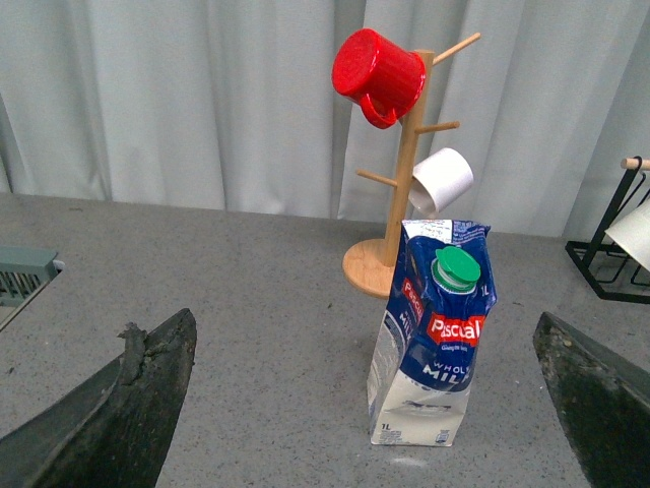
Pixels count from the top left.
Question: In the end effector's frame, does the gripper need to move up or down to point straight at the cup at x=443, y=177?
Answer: Down.

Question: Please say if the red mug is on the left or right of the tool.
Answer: Right.

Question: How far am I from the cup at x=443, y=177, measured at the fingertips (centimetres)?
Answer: 44.0 centimeters.

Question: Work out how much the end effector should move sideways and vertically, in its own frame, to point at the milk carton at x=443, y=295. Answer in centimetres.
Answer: 6.9 centimeters to the right, 9.4 centimeters down.

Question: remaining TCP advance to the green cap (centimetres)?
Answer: 14.9 centimeters.

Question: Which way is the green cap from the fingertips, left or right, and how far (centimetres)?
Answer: 7.8 centimeters to the right.

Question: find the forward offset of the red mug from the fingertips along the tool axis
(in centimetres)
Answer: 33.7 centimeters.

